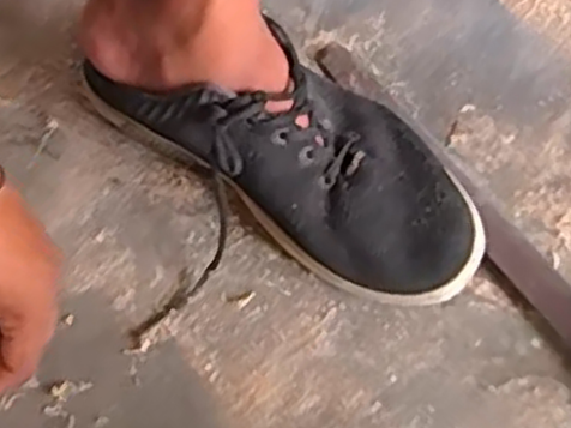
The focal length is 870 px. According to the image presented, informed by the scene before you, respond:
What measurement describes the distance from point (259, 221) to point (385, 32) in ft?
0.531

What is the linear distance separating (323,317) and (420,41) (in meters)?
0.197

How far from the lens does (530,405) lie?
491 millimetres

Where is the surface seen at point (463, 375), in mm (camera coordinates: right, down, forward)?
(99, 89, 497)

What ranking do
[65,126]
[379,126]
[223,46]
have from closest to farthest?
1. [223,46]
2. [379,126]
3. [65,126]

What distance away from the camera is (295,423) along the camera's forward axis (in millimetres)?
491

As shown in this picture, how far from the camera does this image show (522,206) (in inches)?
20.94

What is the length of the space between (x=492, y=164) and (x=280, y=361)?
0.586 feet

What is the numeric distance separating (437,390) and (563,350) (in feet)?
0.245

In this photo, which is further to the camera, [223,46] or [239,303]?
[239,303]

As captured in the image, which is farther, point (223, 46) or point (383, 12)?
point (383, 12)

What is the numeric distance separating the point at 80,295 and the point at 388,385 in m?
0.185

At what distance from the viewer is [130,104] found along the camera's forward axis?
0.495 metres

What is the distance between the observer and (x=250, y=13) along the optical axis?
18.01 inches

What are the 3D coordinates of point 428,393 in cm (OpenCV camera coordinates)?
(7.9, 9.9, 49.5)

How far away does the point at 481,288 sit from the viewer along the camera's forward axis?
1.686 ft

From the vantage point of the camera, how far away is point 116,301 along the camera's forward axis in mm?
518

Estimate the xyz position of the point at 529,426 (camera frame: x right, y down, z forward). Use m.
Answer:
(0.132, 0.114, 0.488)

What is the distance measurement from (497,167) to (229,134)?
0.594ft

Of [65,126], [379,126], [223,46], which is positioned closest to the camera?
[223,46]

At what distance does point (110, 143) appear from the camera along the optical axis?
1.811 feet

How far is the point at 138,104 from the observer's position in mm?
489

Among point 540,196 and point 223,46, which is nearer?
point 223,46
